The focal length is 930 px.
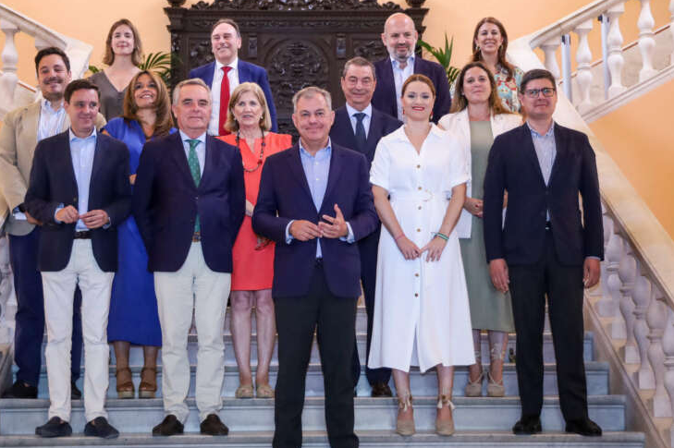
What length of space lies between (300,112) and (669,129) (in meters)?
2.95

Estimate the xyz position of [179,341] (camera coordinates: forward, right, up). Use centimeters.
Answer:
(389, -66, -49)

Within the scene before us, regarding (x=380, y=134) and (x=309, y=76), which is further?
(x=309, y=76)

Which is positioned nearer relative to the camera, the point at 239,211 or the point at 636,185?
the point at 239,211

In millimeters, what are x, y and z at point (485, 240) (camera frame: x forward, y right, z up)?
(4067, 646, -73)

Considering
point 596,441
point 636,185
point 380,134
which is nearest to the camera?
point 596,441

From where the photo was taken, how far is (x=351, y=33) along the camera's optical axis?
8.69m

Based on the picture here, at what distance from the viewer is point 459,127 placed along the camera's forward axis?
443 cm

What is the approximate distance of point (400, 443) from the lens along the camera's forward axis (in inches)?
150

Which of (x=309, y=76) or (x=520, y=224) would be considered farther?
(x=309, y=76)

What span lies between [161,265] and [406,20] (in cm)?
195

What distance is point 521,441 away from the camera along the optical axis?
12.4 ft

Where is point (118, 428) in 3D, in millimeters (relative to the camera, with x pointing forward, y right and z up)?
(3972, -937, -877)

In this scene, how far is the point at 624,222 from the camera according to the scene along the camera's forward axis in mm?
4222

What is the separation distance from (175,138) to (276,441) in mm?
1398

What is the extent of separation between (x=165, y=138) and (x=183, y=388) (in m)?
1.10

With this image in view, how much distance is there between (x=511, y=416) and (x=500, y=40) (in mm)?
2023

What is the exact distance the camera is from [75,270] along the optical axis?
12.8ft

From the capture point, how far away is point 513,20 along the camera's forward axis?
890cm

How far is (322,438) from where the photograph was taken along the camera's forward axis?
3.77 meters

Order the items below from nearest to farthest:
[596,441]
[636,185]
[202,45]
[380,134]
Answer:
[596,441], [380,134], [636,185], [202,45]

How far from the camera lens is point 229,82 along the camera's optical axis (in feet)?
16.6

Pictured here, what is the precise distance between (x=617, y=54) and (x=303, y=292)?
335 cm
